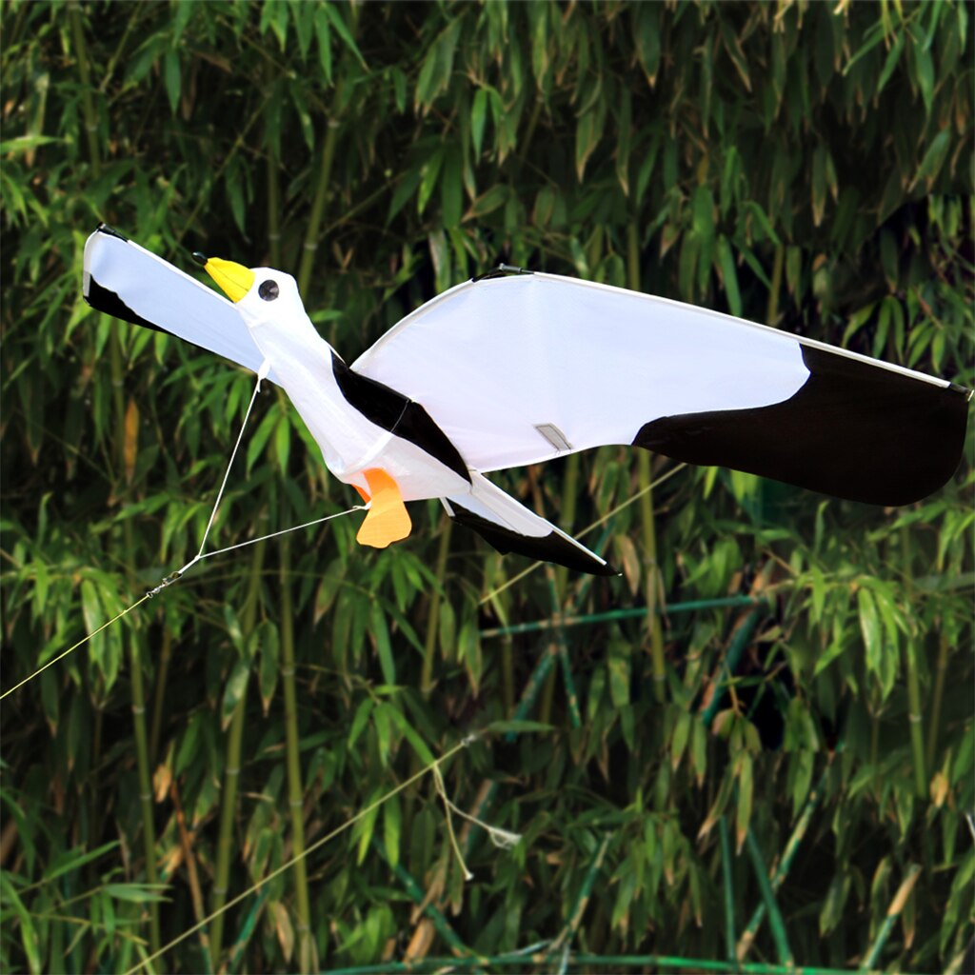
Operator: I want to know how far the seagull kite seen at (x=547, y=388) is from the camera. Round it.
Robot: 2.8 metres
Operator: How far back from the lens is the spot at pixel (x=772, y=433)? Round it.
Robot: 2.7 metres
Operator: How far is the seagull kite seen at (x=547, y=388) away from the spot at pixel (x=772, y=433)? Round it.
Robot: 0.3 metres
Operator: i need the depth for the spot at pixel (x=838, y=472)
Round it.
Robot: 2.7 metres
